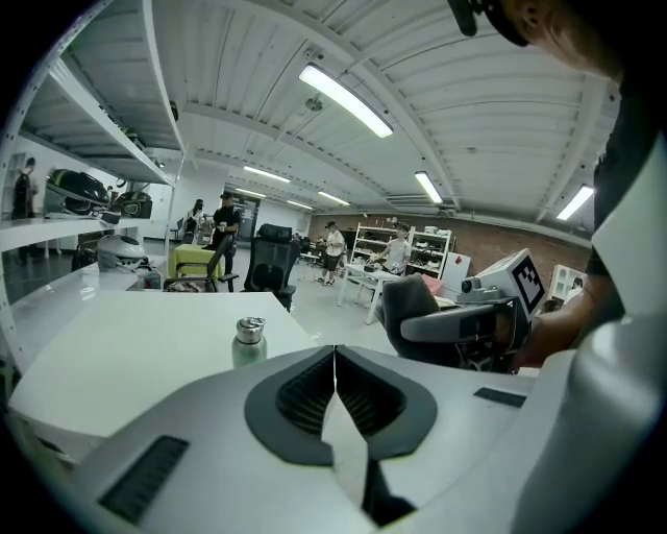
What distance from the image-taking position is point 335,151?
2777mm

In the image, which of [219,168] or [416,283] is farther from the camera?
[219,168]

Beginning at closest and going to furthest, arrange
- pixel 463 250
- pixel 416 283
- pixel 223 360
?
pixel 416 283 < pixel 223 360 < pixel 463 250

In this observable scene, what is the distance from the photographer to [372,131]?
6.473 feet

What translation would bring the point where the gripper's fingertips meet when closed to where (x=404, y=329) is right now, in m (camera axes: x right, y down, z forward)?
(0.063, 0.006, 0.031)

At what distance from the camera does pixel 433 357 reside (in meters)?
0.125

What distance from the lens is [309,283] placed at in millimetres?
3823

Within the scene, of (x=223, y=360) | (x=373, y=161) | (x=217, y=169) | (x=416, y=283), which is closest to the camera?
(x=416, y=283)

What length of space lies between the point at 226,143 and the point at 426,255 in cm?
562.1

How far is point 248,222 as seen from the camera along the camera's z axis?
5334 mm

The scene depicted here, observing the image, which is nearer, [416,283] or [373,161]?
[416,283]

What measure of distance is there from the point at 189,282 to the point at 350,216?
5.377 m

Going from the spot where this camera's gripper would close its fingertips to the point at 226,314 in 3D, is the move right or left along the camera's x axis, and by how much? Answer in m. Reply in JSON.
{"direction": "left", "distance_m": 0.388}

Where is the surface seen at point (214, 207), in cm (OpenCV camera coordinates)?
(-403.3, -211.6, 445.4)

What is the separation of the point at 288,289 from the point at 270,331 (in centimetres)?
81.0

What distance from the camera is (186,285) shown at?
101.0 centimetres

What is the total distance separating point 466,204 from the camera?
3182 millimetres

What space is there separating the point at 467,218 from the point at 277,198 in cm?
590.7

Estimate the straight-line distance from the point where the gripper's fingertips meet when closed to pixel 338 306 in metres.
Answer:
2.786

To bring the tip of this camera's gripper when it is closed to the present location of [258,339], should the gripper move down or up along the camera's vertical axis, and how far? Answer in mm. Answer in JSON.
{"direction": "down", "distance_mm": 85}

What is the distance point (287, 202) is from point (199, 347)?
19.465 feet

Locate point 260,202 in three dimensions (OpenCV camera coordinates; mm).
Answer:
(-2635, -2414, 5227)

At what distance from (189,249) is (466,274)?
5101 mm

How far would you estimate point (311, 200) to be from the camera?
217.39 inches

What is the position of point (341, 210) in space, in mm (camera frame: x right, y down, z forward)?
(331, -2137, 5527)

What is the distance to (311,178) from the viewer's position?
14.602 ft

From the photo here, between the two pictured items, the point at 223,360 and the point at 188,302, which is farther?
the point at 188,302
